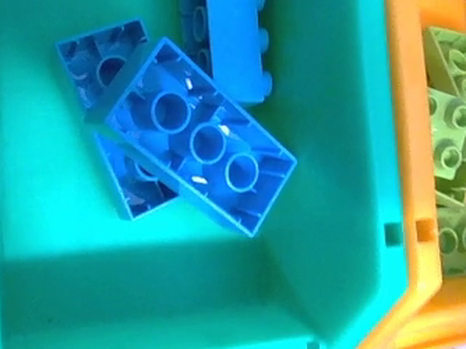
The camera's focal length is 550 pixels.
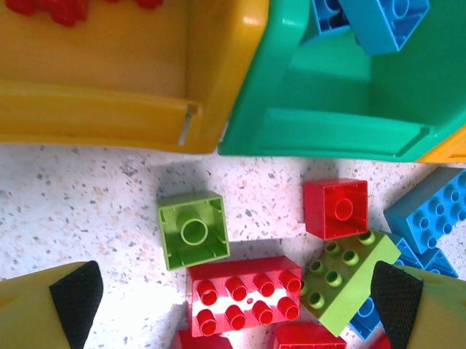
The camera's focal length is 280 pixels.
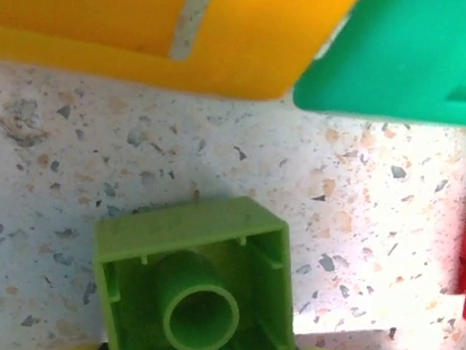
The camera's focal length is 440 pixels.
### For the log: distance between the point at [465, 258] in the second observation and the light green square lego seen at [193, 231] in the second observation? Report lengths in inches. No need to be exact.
9 in

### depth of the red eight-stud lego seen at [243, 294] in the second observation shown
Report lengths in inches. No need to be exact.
6 in

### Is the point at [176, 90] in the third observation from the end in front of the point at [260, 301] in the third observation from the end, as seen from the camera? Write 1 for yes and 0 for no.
1

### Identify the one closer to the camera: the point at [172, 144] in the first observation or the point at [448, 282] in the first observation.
the point at [172, 144] in the first observation

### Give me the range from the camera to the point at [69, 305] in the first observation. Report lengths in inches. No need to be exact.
8 in

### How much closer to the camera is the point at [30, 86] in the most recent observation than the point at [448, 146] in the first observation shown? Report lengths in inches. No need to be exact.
5 in

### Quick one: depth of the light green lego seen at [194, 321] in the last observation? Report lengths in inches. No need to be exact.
3 in

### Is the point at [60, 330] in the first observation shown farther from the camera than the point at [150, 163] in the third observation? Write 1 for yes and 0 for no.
1

